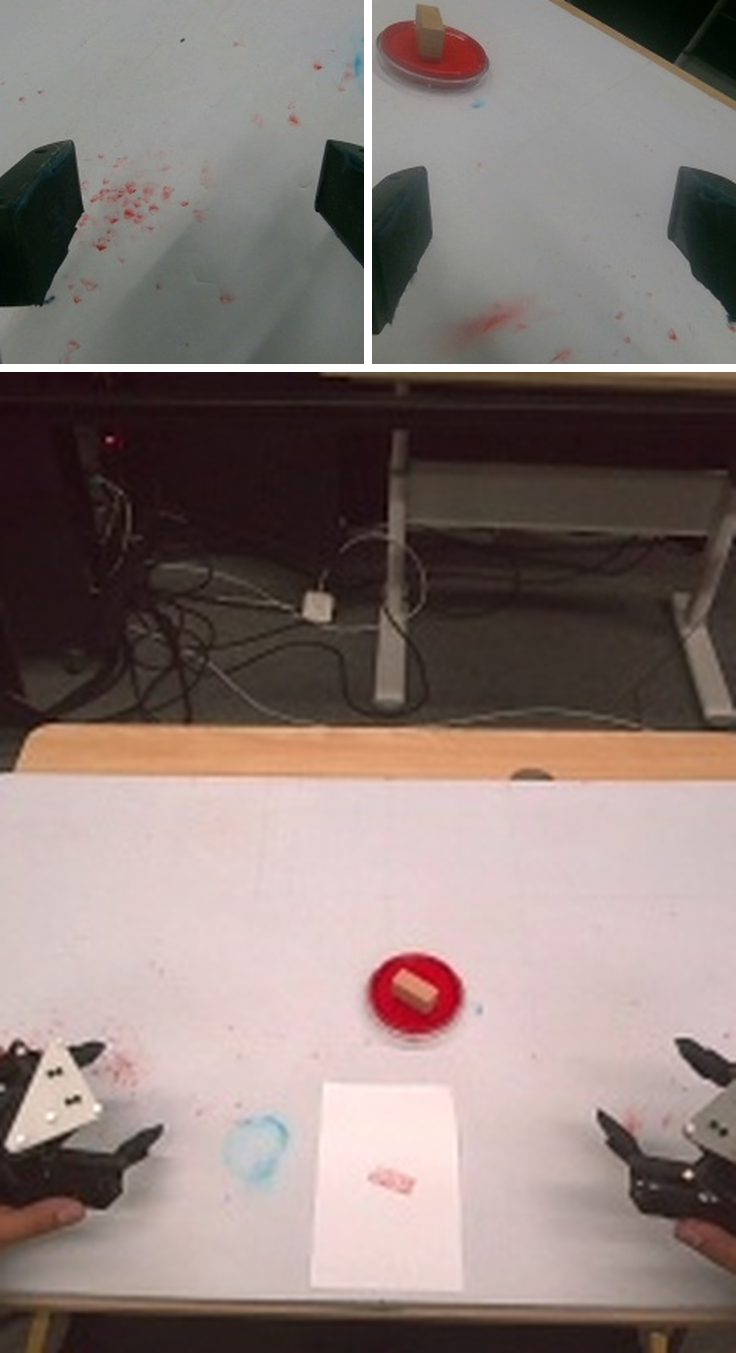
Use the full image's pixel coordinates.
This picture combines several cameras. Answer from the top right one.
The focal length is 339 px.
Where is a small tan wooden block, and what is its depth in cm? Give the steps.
Pixel: (428, 31)
Opposite edges: (417, 33), (444, 33)
Size in pixels = 444 - 417 = 27 px
Actual size ≈ 1.7 cm
Distance from the camera = focal length * actual size / size in pixels = 339 * 1.7 / 27 = 21.3 cm
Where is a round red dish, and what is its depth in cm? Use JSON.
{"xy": [459, 63], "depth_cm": 24.3}
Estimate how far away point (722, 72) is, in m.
1.465
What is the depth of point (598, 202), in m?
0.209
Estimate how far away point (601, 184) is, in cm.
22.1
